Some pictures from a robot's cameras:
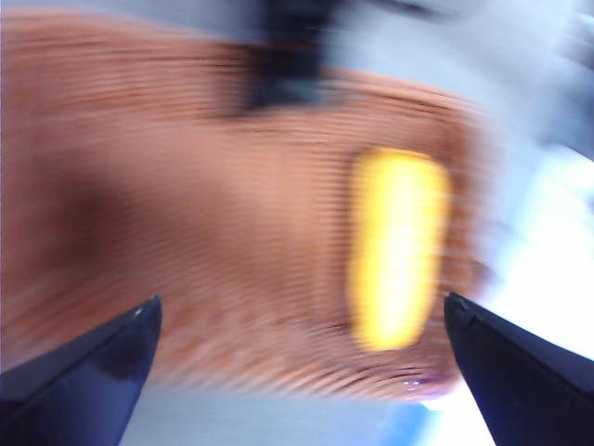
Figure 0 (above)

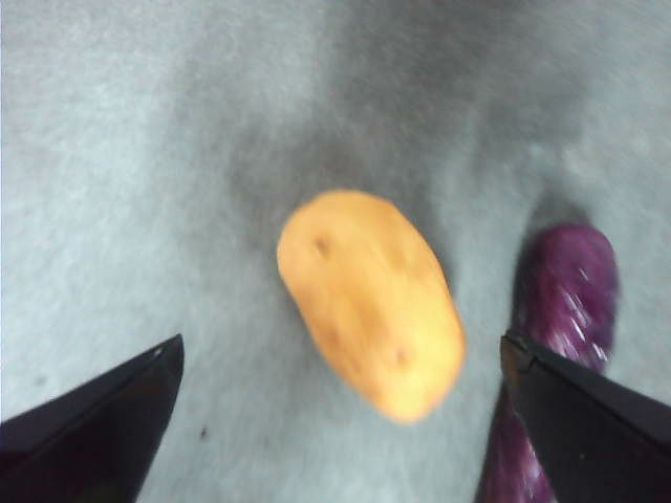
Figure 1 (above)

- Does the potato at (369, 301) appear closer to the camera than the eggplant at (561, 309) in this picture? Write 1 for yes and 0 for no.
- 1
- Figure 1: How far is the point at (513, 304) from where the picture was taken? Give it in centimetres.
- 24.3cm
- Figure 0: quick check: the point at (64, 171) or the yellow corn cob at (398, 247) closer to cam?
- The point at (64, 171)
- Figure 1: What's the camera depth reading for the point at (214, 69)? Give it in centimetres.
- 21.5cm
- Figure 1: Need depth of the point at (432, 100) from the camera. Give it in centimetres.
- 23.0cm
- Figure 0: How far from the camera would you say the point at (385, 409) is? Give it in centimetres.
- 35.0cm
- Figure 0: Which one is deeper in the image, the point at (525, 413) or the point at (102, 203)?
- The point at (102, 203)
